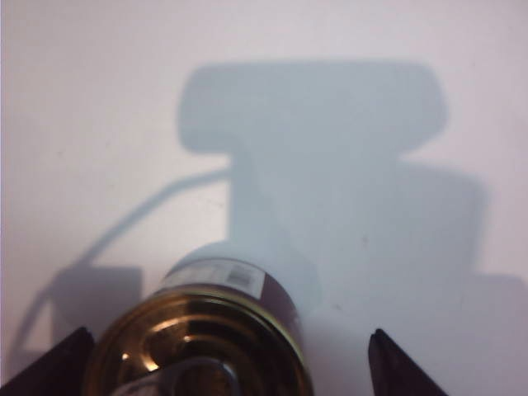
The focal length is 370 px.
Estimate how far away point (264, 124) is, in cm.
12.5
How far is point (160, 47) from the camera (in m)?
0.12
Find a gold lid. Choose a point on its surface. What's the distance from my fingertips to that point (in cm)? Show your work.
Where the fingertips would meet: pixel (233, 342), depth ≈ 9.6 cm
Gold lid: pixel (242, 352), depth ≈ 9.3 cm
Forward = object depth - fingertip depth = 9.3 - 9.6 = -0.3 cm
Right of the fingertips ≈ 0.3 cm
Down from the fingertips ≈ 0.2 cm
Straight-line distance = √(forward² + right² + down²) = √((-0.3)² + 0.3² + 0.2²) = 0.5 cm
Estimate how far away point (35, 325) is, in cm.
13.3
